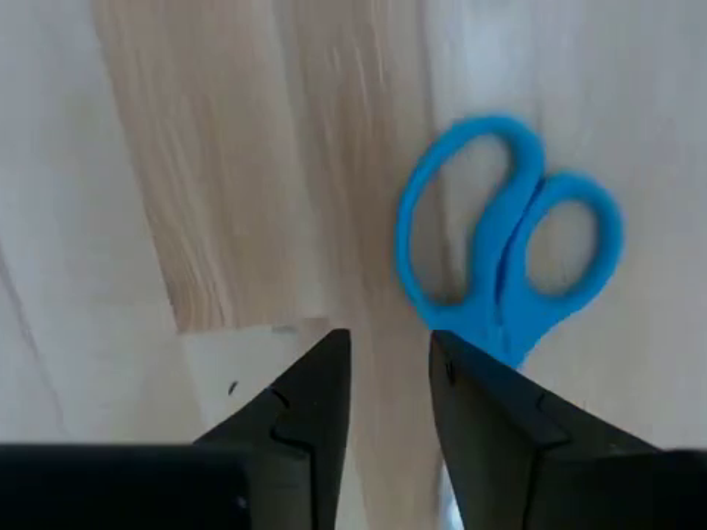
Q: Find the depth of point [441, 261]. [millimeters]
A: Around 127 mm
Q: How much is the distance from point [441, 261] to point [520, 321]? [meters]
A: Around 0.026 m
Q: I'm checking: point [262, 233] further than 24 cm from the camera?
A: Nope
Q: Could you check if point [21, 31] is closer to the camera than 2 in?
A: Nope
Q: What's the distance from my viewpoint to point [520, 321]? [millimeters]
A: Around 126 mm
